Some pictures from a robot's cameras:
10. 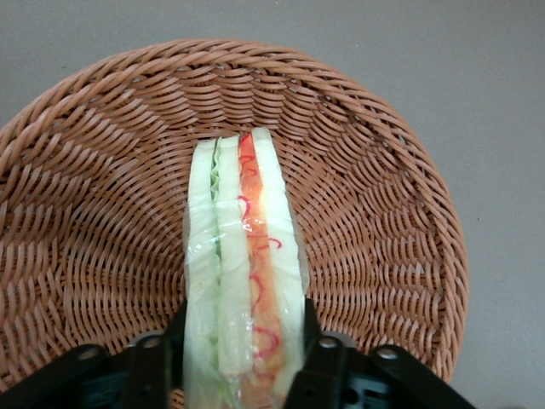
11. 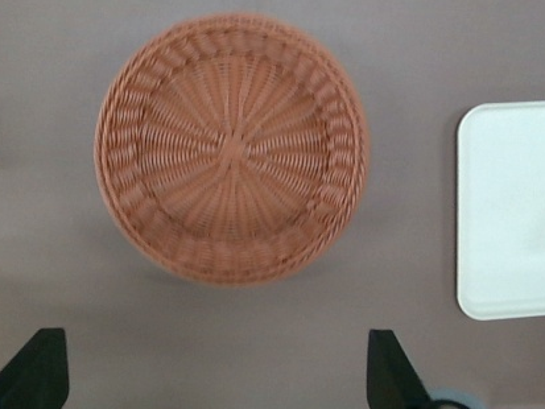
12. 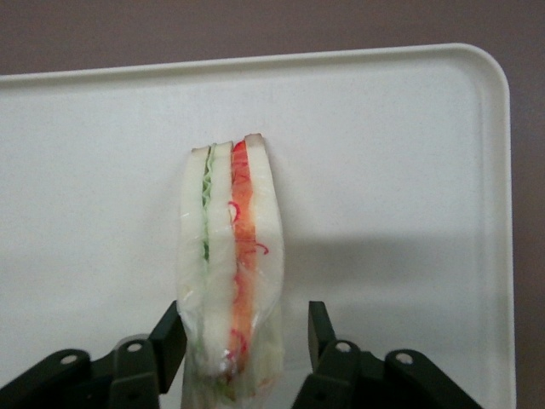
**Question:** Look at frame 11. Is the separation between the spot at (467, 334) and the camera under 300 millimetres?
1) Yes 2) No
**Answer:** 2)

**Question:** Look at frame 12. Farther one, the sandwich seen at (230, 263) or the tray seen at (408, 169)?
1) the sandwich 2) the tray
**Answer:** 2)

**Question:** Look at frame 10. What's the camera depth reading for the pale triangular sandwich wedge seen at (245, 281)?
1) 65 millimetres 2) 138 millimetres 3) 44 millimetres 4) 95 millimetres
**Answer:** 2)

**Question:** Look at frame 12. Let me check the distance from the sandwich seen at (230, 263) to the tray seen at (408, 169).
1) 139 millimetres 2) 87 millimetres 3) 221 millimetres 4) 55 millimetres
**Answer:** 1)

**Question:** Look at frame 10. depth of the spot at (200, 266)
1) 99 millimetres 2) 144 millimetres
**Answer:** 2)

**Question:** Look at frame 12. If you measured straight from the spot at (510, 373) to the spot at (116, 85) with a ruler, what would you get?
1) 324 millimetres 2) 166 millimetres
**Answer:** 1)

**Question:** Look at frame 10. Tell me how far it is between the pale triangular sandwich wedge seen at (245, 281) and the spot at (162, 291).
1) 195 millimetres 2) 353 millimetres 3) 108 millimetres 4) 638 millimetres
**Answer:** 3)

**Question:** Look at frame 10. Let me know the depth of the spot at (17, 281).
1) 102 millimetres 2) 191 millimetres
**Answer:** 2)

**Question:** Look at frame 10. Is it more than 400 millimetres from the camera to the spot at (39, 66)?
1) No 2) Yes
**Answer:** 1)

